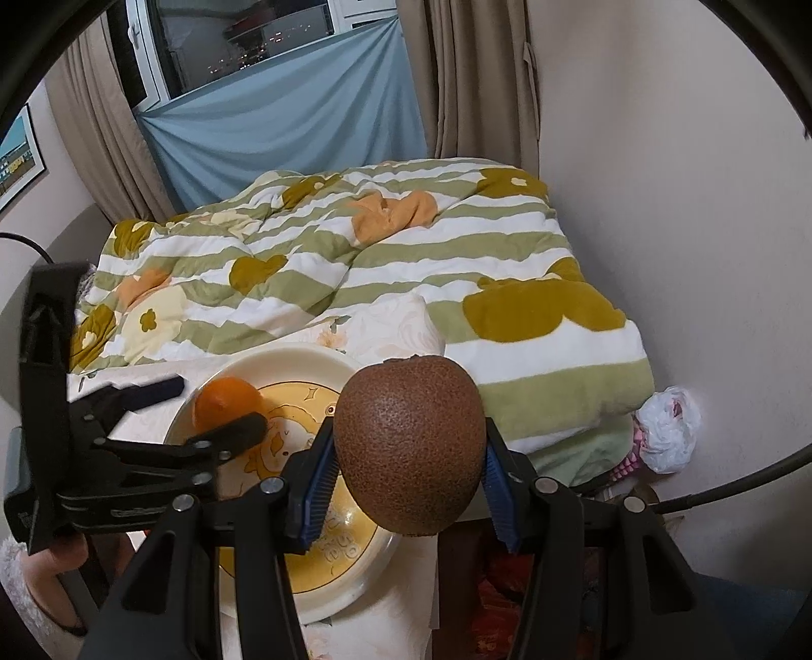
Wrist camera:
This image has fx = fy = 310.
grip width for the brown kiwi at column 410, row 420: 4.7 cm.
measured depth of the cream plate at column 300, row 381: 23.6 cm.
